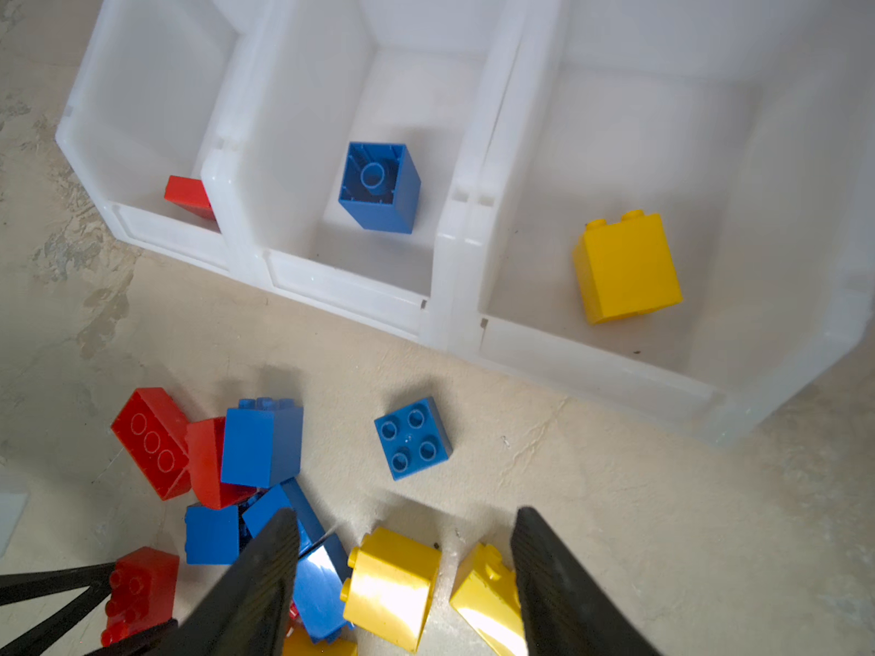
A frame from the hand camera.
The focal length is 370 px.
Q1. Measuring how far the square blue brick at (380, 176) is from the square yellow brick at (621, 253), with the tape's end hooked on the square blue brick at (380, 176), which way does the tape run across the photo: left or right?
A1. Right

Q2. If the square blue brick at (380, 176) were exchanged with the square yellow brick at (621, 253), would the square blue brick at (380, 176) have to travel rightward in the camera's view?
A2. Yes

